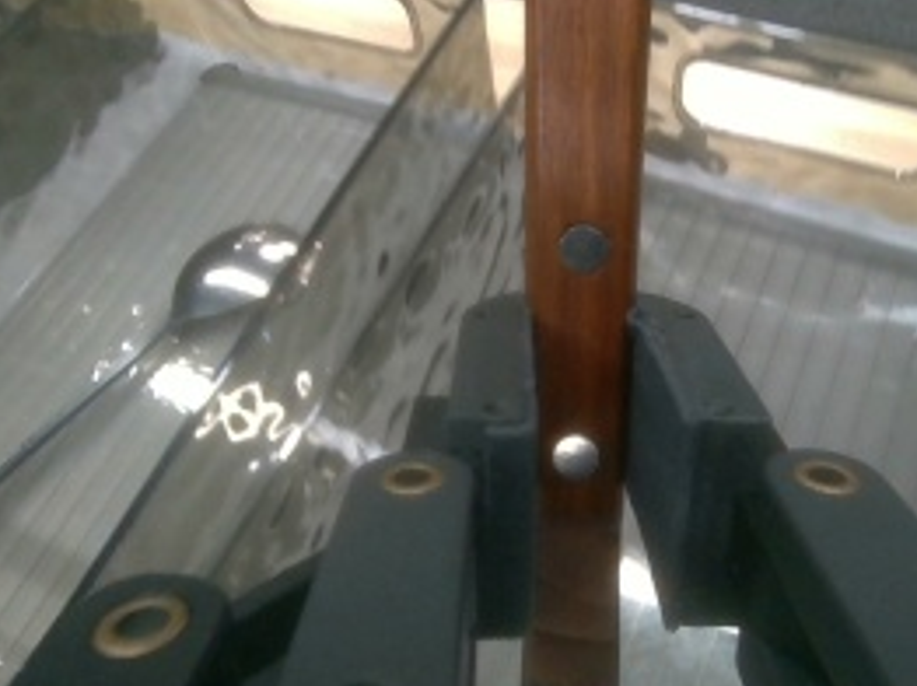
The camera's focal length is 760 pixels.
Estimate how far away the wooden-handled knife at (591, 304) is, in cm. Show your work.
Physical span: about 1.1 cm
Endpoints: (531, 304), (633, 304)
Span in the image = 633 - 531 = 102 px
Depth = focal length * physical span / span in the image = 760 * 1.1 / 102 = 8.2 cm
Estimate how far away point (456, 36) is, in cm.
24.2
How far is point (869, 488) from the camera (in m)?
0.066
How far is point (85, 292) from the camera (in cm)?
29.4
